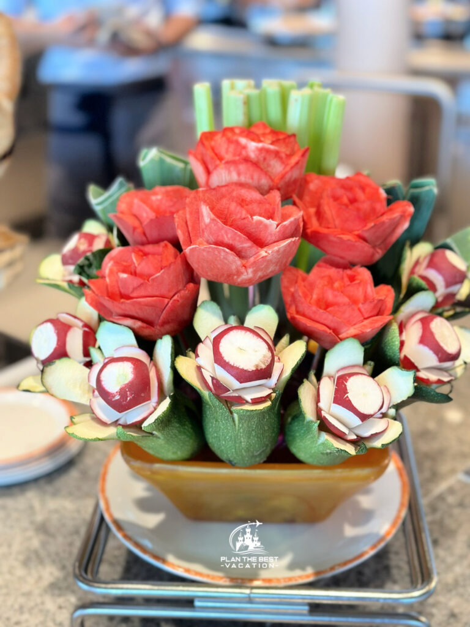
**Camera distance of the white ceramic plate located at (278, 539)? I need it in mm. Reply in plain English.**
About 785 mm.

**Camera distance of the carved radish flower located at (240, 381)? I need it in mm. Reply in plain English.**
About 654 mm.

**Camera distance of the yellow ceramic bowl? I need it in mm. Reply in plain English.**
About 751 mm.

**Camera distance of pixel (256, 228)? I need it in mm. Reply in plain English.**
About 670 mm.

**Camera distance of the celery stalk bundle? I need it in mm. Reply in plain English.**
About 787 mm.

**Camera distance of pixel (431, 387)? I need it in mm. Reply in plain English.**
About 720 mm.

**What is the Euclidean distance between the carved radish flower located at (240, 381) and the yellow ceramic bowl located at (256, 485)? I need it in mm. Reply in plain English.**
Approximately 130 mm.

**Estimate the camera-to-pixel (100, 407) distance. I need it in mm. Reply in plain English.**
Its depth is about 687 mm.

